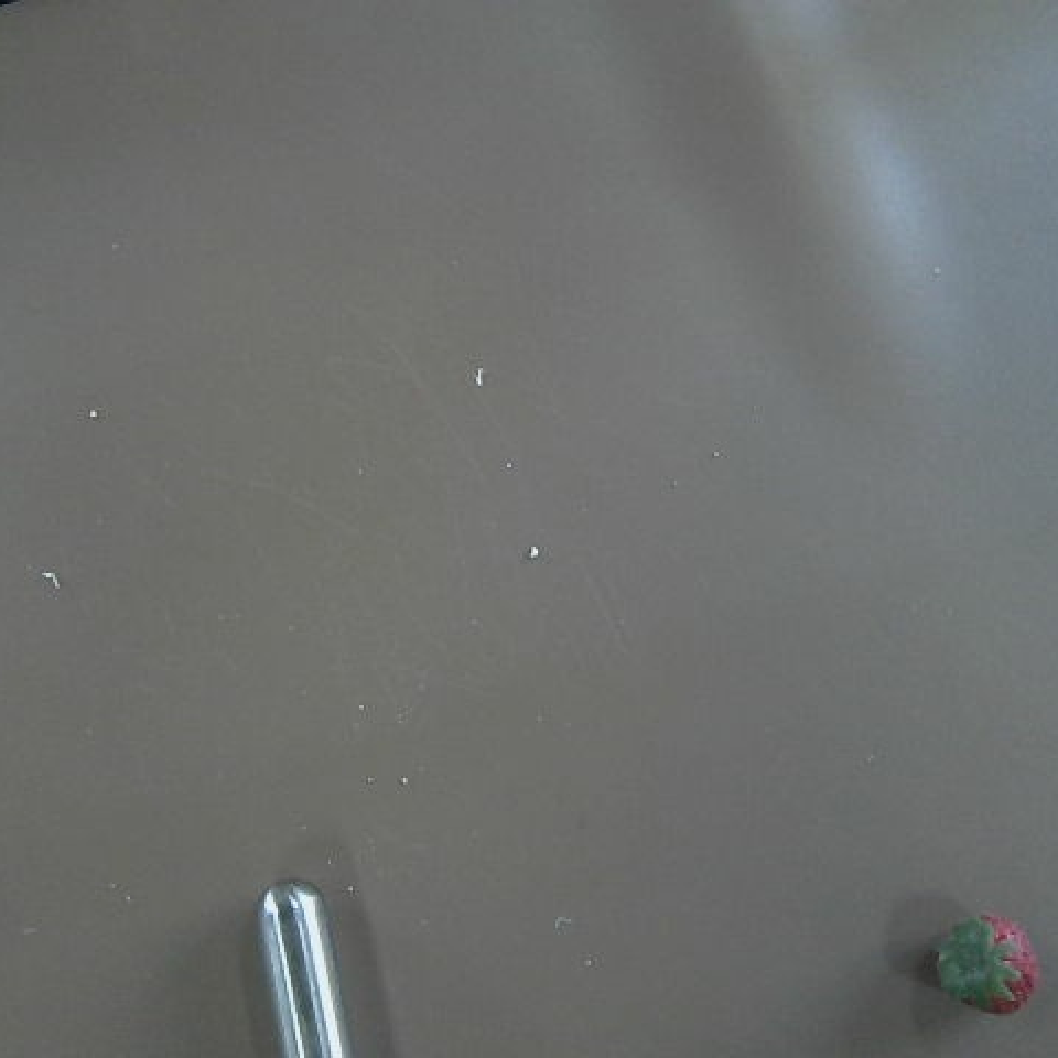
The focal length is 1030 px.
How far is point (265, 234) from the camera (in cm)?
40.4
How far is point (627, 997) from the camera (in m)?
0.36
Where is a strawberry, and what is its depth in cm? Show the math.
Location: (990, 968)
Endpoints: (968, 1003), (1009, 923)
Size in the image = sqrt((1009 - 968)^2 + (1003 - 923)^2) = 90 px
True size ≈ 3.1 cm
Depth = focal length * true size / size in the image = 1030 * 3.1 / 90 = 35.5 cm
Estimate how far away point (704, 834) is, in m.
0.37
